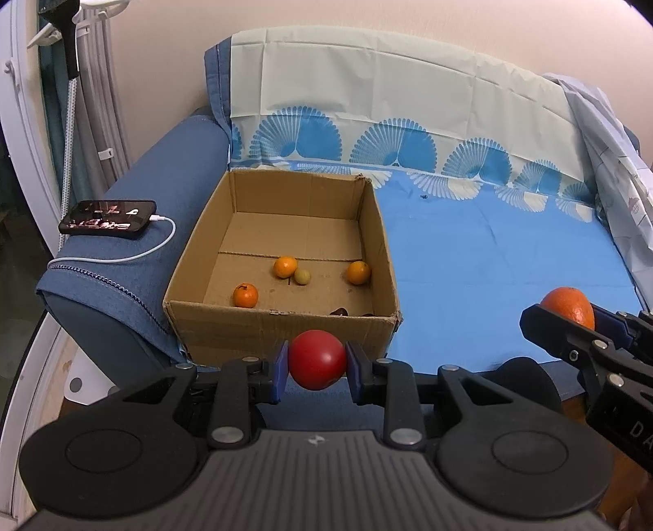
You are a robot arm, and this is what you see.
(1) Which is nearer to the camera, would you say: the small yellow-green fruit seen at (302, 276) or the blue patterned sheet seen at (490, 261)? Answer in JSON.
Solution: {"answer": "small yellow-green fruit"}
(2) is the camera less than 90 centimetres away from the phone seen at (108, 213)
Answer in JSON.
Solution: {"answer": true}
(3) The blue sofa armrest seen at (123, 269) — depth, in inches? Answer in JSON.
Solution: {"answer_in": 13.1}
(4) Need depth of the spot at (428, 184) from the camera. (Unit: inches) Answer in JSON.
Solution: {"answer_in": 32.5}
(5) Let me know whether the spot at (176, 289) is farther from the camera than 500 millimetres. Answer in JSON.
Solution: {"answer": false}
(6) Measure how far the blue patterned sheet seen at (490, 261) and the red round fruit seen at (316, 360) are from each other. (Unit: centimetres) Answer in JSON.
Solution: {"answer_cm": 63.0}
